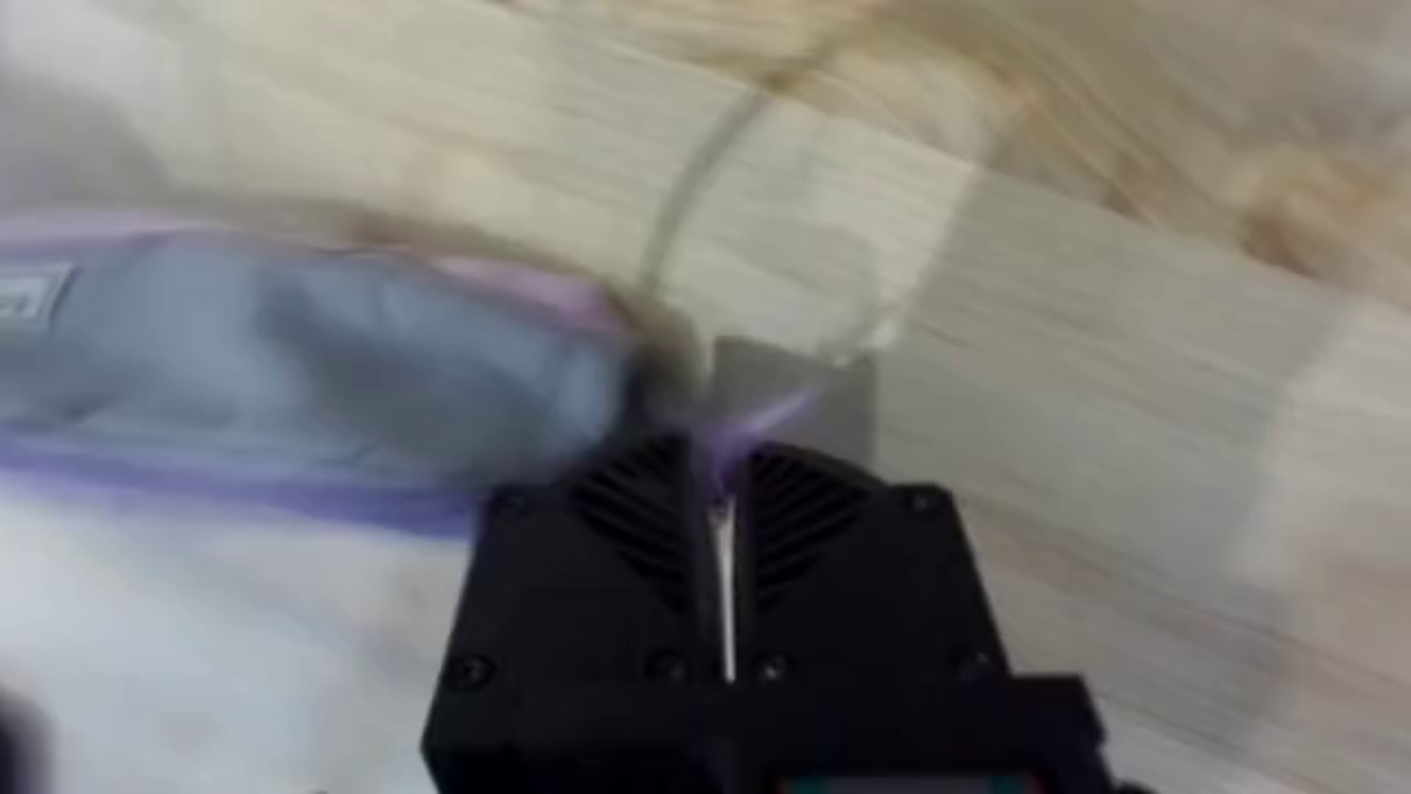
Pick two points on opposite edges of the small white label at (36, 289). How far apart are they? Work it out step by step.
Real size ≈ 1.7 cm
Endpoints: (36, 265), (36, 329)
Apparent size = 329 − 265 = 64 px
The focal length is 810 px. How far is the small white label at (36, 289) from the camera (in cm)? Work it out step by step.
Distance from the camera = focal length × real size / apparent size = 810 × 1.7 / 64 = 21.5 cm
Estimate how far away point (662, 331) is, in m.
0.24
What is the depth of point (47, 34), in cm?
26.6
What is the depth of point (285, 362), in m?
0.21
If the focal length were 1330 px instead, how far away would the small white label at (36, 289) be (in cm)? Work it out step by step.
Distance from the camera = focal length × real size / apparent size = 1330 × 1.7 / 64 = 35.3 cm
